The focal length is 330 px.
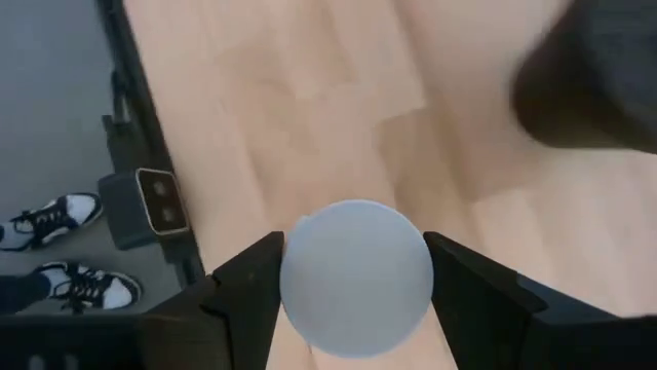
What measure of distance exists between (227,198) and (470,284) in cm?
20.2

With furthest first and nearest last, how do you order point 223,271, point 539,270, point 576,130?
1. point 539,270
2. point 576,130
3. point 223,271

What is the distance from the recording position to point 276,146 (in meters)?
0.250

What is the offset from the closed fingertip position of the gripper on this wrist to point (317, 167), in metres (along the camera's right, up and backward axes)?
(-0.017, 0.033, -0.139)

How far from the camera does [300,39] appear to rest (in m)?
0.253

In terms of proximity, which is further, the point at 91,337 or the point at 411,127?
the point at 411,127

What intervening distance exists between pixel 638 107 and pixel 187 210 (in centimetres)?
27.4

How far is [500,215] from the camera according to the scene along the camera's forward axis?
0.802 feet

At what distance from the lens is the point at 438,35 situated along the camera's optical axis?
25.2 centimetres

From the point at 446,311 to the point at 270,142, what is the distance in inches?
7.42

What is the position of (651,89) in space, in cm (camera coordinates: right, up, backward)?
(15.9, 4.7, -16.2)

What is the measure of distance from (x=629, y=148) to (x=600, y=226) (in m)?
0.090

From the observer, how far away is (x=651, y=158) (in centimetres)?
24.5

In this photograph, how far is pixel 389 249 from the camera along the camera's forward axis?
0.320ft

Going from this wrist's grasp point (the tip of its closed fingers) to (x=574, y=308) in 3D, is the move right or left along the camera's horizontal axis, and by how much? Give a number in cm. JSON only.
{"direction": "right", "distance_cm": 3.4}

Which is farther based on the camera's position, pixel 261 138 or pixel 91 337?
pixel 261 138

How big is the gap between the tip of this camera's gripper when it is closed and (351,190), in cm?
13.9

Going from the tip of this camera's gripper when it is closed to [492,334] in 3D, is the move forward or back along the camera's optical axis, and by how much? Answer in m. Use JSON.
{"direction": "back", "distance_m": 0.039}

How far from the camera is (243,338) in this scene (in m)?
0.068

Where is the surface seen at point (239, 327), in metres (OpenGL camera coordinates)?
(-0.017, -0.028, -0.065)

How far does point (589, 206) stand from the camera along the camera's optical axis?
244mm

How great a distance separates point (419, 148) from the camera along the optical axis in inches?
9.75

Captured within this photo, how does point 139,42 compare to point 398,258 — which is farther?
point 139,42

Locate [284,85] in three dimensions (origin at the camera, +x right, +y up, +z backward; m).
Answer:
(-0.031, 0.076, -0.252)

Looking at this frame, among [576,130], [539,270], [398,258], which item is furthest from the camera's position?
[539,270]

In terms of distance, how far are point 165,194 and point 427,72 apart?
8.11 inches

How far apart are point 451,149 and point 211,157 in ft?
0.586
